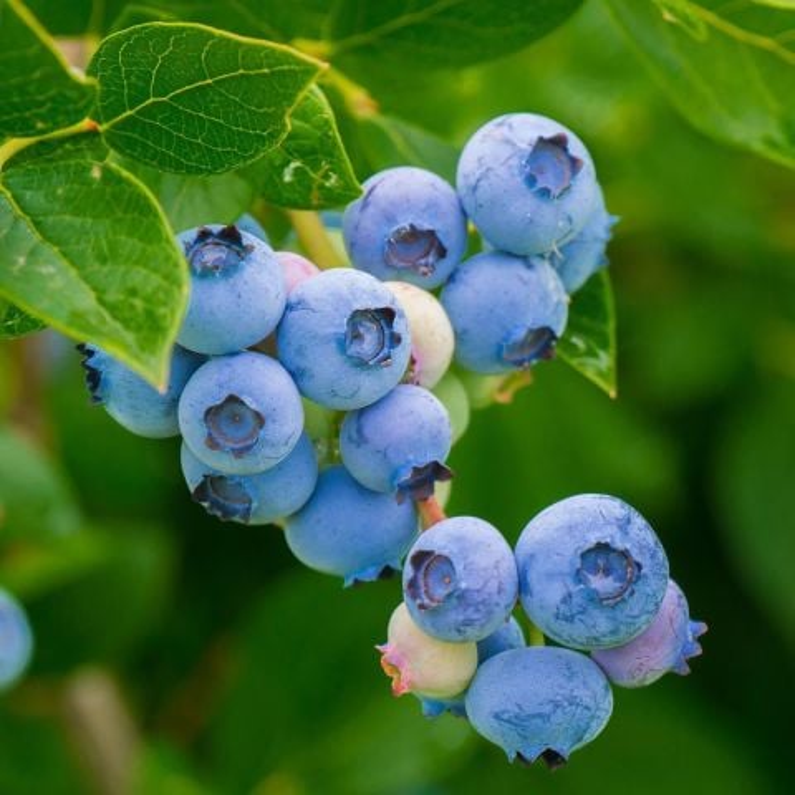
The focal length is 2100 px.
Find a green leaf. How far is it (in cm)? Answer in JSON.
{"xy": [196, 95], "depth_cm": 21.7}
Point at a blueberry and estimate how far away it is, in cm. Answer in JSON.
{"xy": [592, 572], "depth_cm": 21.0}
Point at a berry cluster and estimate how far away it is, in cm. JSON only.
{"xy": [396, 413], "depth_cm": 21.8}
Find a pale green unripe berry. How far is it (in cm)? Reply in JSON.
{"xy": [426, 333], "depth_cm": 22.6}
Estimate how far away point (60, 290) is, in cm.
20.2
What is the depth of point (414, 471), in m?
0.22
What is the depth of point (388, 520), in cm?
22.4
